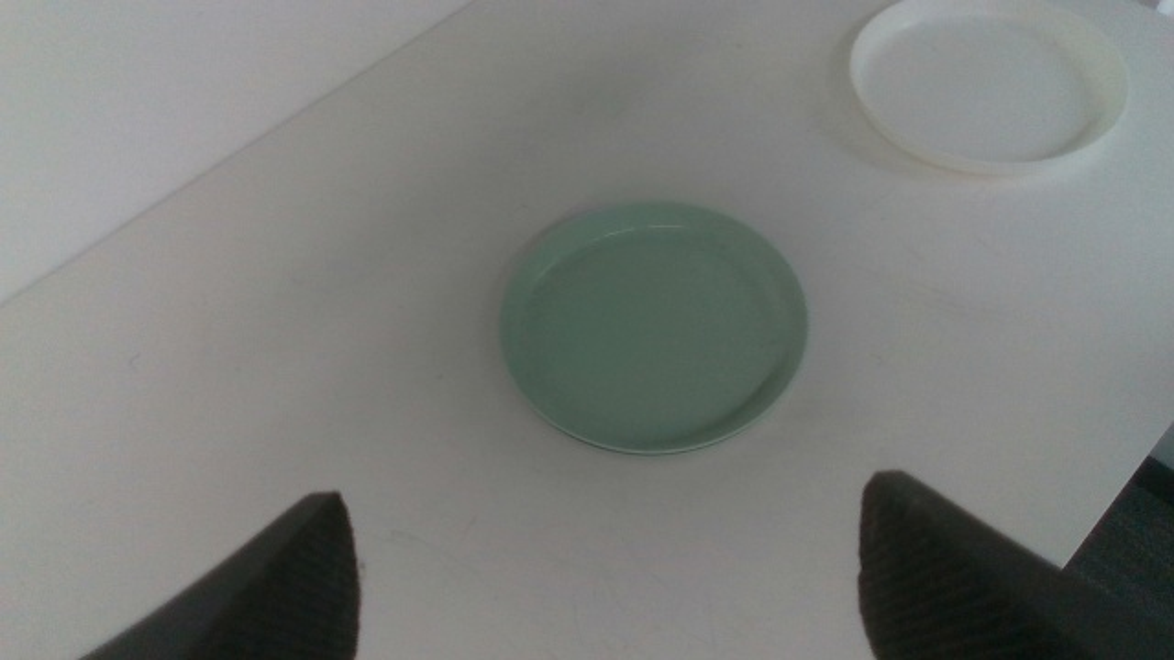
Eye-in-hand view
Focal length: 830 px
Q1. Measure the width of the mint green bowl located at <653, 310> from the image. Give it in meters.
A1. About 0.189 meters.

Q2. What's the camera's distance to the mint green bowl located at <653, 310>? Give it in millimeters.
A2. About 537 millimeters.

